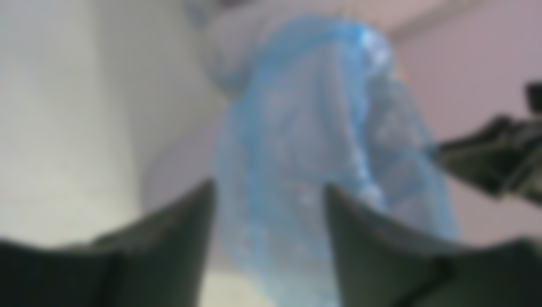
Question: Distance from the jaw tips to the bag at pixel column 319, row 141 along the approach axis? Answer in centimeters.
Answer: 3.4 cm.

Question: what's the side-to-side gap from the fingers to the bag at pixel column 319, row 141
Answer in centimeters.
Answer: Right by 3.1 cm.

